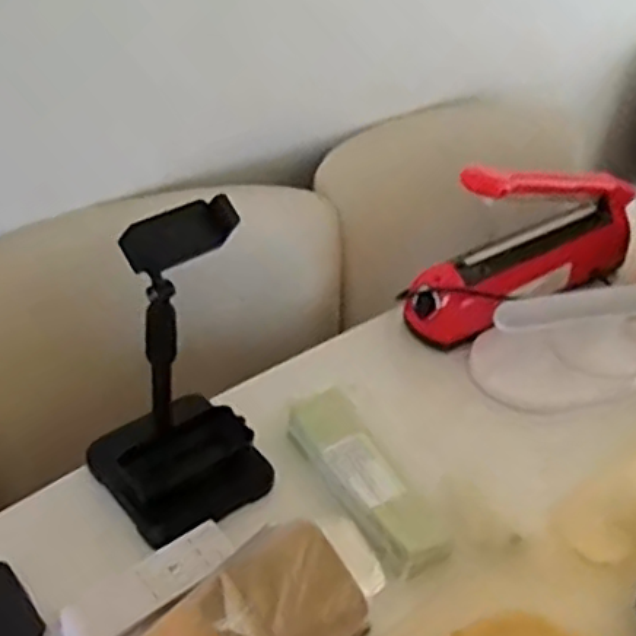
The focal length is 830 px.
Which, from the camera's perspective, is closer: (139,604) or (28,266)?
(139,604)

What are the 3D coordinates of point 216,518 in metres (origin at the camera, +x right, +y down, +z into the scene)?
(-0.083, 0.163, 0.673)

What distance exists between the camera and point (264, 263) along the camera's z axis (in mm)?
795

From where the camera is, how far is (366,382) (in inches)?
31.88

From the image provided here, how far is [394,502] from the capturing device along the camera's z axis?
667 mm

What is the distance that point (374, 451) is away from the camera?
0.693 meters

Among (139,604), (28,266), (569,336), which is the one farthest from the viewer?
(569,336)

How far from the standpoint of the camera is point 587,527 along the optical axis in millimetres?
689

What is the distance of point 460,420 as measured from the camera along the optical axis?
0.795 m

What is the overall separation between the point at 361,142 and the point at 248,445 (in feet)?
1.502

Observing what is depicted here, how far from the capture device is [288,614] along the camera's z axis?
20.07 inches

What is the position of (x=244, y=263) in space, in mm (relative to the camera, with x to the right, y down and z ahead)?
(-70, -51, 776)

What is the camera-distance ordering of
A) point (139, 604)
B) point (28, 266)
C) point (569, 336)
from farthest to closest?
1. point (569, 336)
2. point (28, 266)
3. point (139, 604)

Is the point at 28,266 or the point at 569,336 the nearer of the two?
the point at 28,266

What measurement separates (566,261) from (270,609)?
0.579m

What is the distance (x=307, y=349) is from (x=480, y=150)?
1.207ft

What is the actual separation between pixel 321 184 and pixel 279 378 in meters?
0.287

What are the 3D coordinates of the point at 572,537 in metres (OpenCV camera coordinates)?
(0.205, 0.179, 0.685)

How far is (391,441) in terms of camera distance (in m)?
0.753

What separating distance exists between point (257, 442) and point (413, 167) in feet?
1.476

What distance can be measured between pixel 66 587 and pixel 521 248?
0.558 m

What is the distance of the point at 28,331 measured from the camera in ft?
2.309
